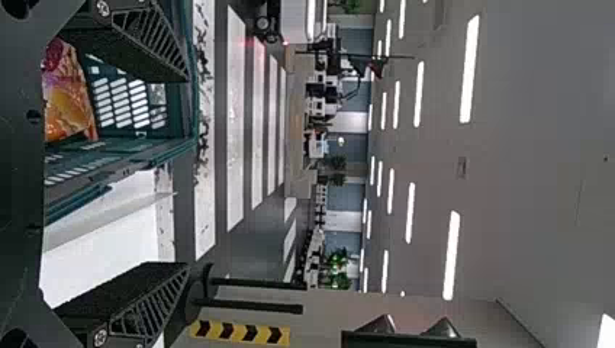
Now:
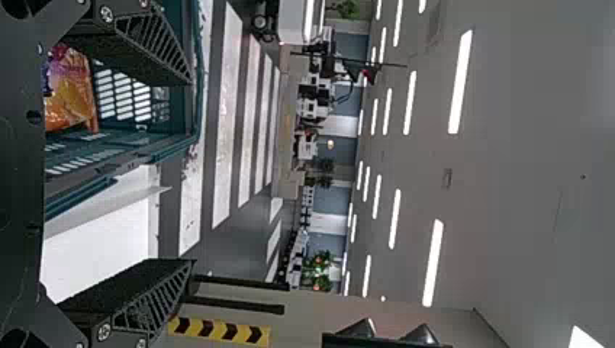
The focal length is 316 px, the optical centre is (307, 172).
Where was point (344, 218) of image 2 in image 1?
[359, 214]
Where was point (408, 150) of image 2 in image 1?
[420, 142]
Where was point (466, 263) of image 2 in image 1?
[486, 253]
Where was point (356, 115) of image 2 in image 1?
[365, 110]
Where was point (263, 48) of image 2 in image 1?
[267, 49]
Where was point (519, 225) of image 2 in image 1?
[540, 212]
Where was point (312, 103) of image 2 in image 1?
[320, 101]
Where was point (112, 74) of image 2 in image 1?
[108, 82]
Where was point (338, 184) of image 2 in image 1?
[351, 181]
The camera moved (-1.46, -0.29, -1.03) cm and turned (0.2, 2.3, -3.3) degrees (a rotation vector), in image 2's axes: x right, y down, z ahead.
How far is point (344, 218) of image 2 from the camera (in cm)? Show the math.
Match in image 1: (359, 214)
Lens distortion: small
Without the rotation = (359, 214) rotated by (-0.2, -2.3, 3.3) degrees = (344, 217)
Parallax in y = 217 - 218 = -1 px, too small to triangulate
Depth ≈ 1403.9 cm
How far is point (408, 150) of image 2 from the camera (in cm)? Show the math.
Match in image 1: (420, 142)
Lens distortion: small
Without the rotation = (420, 142) rotated by (-0.2, -2.3, 3.3) degrees = (407, 150)
Parallax in x = 407 - 408 = -1 px, too small to triangulate
Depth ≈ 607.1 cm
